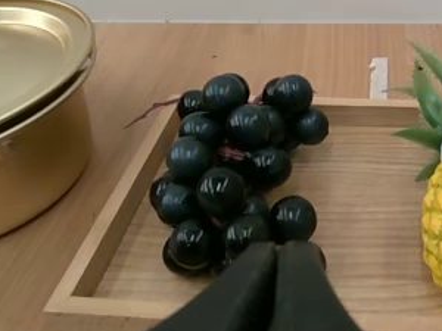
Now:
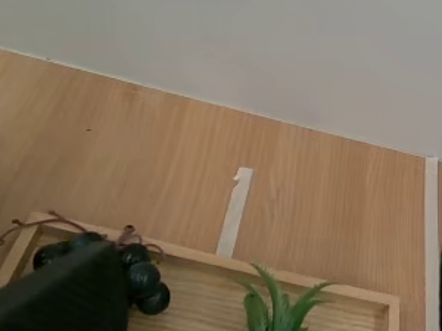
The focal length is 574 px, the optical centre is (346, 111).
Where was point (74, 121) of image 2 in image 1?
[199, 54]
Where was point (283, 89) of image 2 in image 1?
out of view
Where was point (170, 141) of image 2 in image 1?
[295, 53]
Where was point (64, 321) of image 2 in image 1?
on the gripper
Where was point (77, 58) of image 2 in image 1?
[193, 10]
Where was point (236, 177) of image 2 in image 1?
[371, 65]
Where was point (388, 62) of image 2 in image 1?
out of view
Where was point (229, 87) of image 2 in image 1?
out of view
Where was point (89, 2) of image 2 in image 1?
out of view
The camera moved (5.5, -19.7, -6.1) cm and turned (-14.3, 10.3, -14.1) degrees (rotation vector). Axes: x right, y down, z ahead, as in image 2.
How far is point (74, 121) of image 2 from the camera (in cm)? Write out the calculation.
In image 1: (199, 54)
Lens distortion: small
With the camera's turn undone = (199, 54) rotated by (14.3, -10.3, 14.1) degrees = (109, -159)
Shift in y = -159 − 121 = -280 px
Pixels from centre = -159 − 111 = -270 px
Depth = (focal length × move down − pixels from centre × move ahead) / shift = (574 × (-19.7) − (-270) × (-6.1)) / (-280) = (-11307.8 − 1647) / (-280) = -12954.8 / (-280) = 46.3 cm
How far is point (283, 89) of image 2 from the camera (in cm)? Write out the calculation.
In image 1: out of view, so can't triangulate
Depth by eye ≈ 48.9 cm
